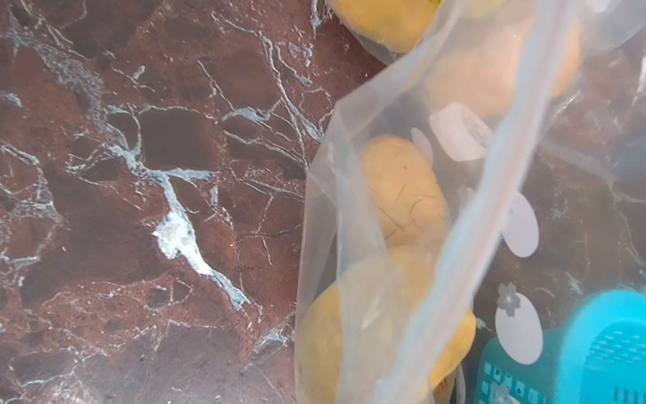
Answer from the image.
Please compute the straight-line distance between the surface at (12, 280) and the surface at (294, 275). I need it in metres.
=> 0.151 metres
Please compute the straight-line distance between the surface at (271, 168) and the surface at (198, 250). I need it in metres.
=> 0.063 metres
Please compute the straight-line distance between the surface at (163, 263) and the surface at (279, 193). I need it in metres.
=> 0.078 metres
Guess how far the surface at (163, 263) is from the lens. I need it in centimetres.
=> 22.5 centimetres
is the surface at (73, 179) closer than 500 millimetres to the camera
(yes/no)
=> yes
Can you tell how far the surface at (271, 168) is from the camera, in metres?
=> 0.243 metres
